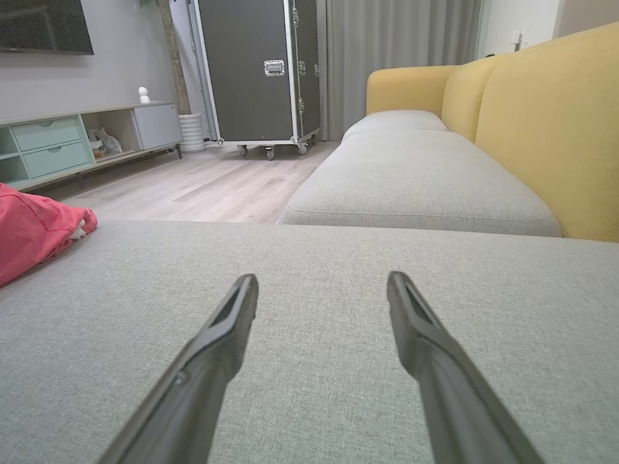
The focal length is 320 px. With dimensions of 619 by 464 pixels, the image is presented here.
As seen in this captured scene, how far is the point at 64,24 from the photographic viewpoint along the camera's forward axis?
226.5cm

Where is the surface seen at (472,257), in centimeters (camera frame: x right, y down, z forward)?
(18.7, 2.9, 35.8)

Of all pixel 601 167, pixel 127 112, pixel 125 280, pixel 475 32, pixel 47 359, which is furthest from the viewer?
pixel 475 32

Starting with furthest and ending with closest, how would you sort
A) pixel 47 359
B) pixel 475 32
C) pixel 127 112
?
pixel 475 32 → pixel 127 112 → pixel 47 359

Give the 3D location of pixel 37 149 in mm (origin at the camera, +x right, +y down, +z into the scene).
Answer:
(-1584, -478, 1882)

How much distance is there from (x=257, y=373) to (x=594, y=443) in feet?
0.689

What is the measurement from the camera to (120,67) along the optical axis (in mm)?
2822

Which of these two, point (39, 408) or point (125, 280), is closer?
point (39, 408)

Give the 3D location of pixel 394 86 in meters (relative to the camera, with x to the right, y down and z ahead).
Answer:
(0.689, -1.173, 2.636)

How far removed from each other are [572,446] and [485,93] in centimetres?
156.3

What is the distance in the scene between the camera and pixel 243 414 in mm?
195

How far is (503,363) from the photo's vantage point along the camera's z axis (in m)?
0.215

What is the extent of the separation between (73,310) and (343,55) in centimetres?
370.0

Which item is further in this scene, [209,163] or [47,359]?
[209,163]

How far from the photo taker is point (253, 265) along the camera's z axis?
0.357 meters

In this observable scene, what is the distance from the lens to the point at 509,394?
193 mm

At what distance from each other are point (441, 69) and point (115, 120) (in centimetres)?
260.8

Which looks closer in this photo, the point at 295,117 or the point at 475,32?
the point at 295,117

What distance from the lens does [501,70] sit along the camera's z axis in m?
1.230

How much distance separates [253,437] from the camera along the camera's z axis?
183 millimetres

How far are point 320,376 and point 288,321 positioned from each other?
6.2 centimetres

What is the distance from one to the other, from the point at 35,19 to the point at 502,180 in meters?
2.850

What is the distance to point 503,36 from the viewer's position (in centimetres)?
222.6
